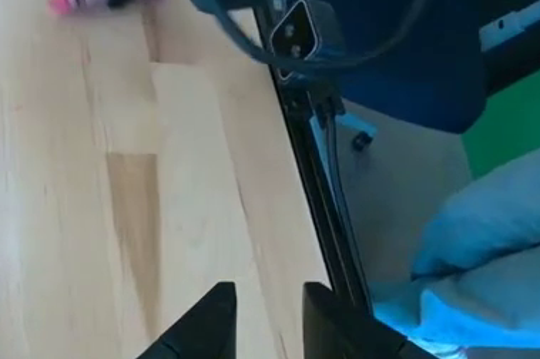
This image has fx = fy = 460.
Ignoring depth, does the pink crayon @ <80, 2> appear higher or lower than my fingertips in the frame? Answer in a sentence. The pink crayon @ <80, 2> is higher in the frame.
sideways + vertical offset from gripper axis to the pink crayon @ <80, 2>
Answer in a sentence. The in-plane displacement from the gripper axis to the pink crayon @ <80, 2> amounts to 111 millimeters to the left and 92 millimeters up.
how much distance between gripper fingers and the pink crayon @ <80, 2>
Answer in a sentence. The separation between the fingertips and the pink crayon @ <80, 2> measures 280 millimeters.
